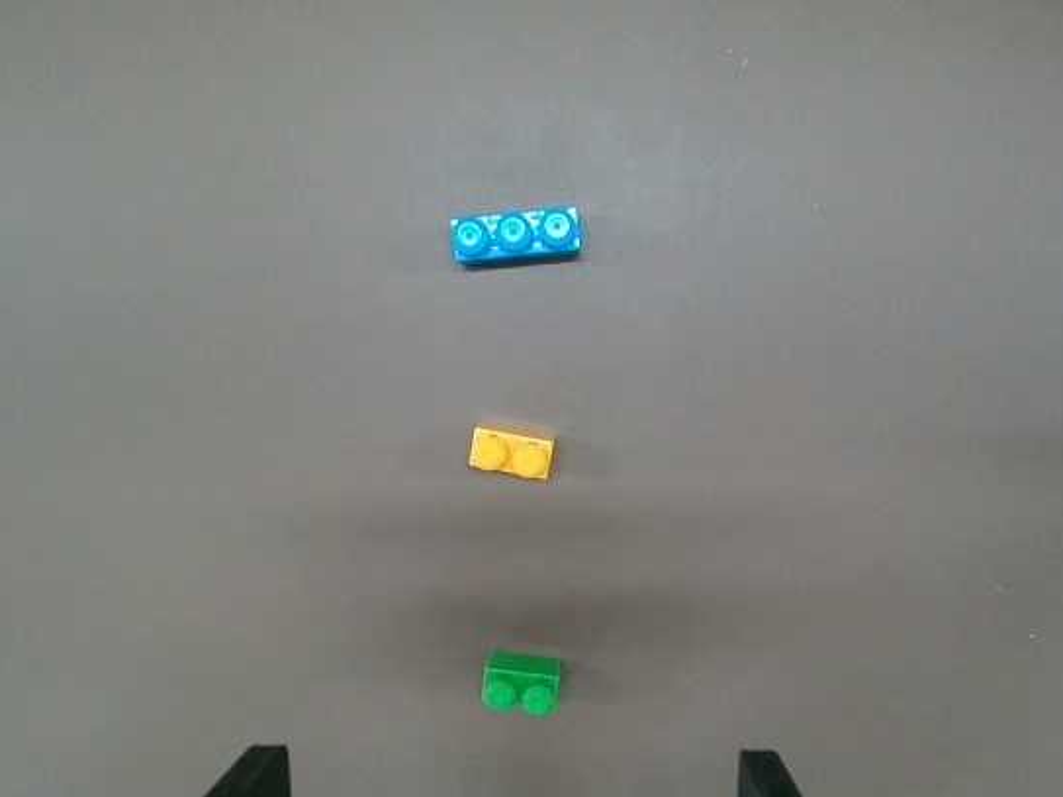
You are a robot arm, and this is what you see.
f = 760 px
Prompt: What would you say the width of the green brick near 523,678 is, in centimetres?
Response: approximately 4.5 centimetres

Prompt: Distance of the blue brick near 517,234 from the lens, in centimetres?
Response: approximately 55.2 centimetres

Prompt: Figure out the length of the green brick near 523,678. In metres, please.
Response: approximately 0.065 metres

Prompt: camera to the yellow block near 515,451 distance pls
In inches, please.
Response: approximately 23.3 inches

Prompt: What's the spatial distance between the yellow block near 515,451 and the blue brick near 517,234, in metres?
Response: approximately 0.162 metres

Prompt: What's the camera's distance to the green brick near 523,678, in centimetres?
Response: approximately 62.9 centimetres

